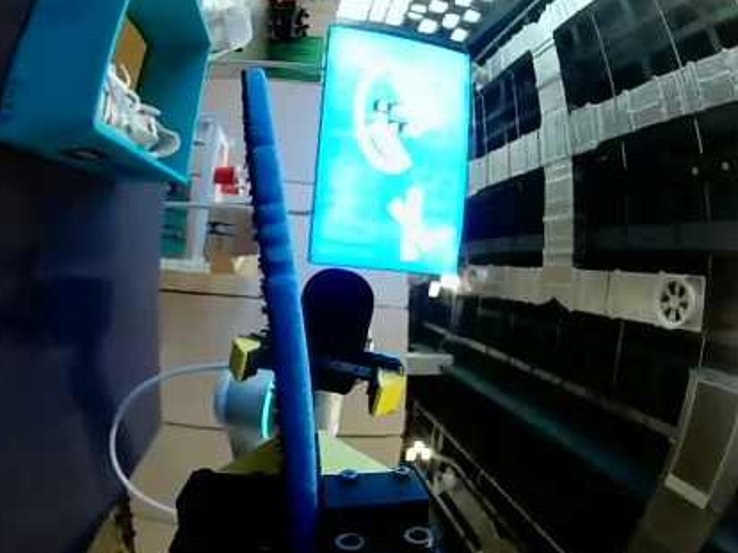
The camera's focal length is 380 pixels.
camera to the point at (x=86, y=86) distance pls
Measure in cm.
Close to 24.0 cm.
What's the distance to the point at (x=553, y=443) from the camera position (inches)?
It's about 162.8 in away.
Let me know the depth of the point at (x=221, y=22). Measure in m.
Around 1.615 m.
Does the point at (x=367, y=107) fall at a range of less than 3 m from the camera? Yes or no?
yes
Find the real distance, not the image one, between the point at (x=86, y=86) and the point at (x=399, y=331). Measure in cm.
Around 224.0 cm.
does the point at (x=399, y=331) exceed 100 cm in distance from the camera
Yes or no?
yes
